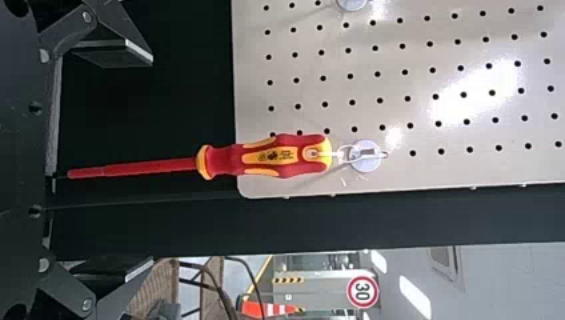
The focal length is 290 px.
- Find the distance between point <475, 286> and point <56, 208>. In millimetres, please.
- I'd say 2141 millimetres.
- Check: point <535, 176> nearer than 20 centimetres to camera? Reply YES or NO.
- NO
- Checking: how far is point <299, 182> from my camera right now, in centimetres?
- Estimated at 29.8 centimetres.
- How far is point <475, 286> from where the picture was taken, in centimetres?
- Its depth is about 176.2 centimetres.
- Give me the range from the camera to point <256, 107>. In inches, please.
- 12.1 inches from the camera.
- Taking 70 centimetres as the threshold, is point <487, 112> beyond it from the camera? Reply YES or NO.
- NO
